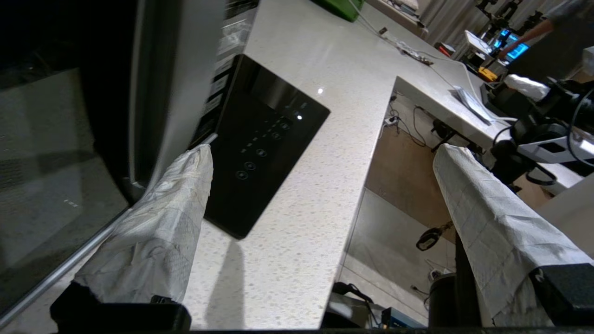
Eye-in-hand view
In terms of distance to the camera, between the point at [369, 261] and the handle strip at [176, 92] the larger belongs to the point at [369, 261].
The distance between the lens and the point at [449, 185] is 10.7cm.
The point at [219, 86] has a depth from the camera of 24.9cm.
Looking at the point at [43, 306] and the point at [224, 166], the camera sits closer to the point at [43, 306].
Between the point at [156, 41] and the handle strip at [176, 92], the distance is 2.4cm.
Measured from the camera, the point at [156, 41] is 12.9cm away.
